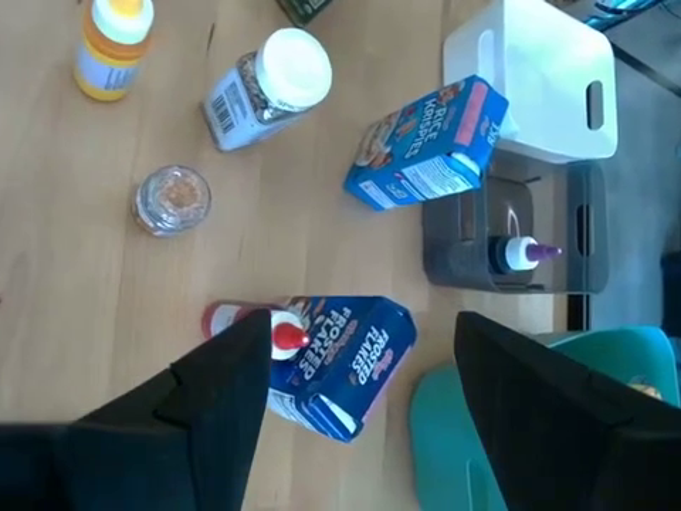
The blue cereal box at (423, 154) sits 24.4 cm from the gripper's fingertips.
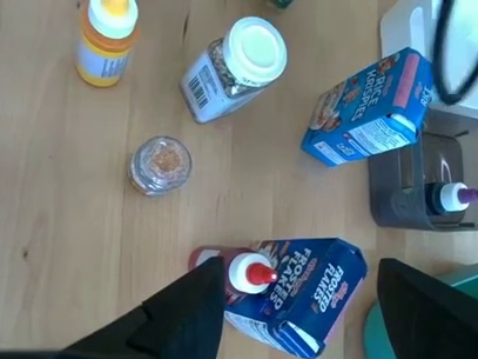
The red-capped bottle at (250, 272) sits 15.1 cm from the gripper's fingertips.
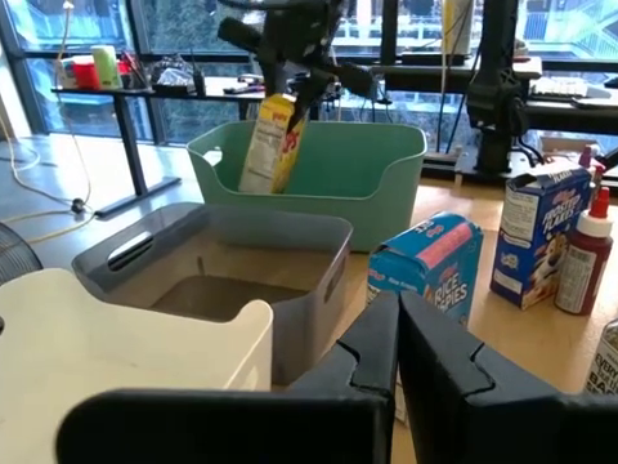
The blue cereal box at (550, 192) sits 29.2 cm from the gripper's fingertips.
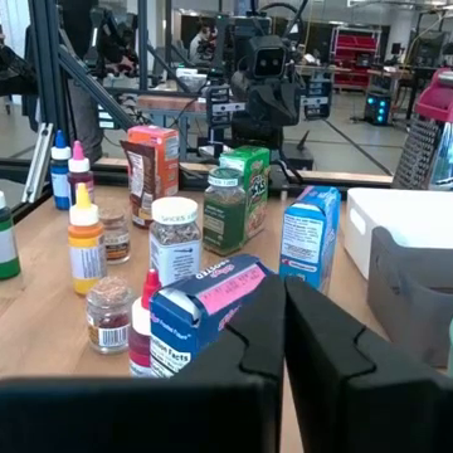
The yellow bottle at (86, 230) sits 34.2 cm from the gripper's fingertips.
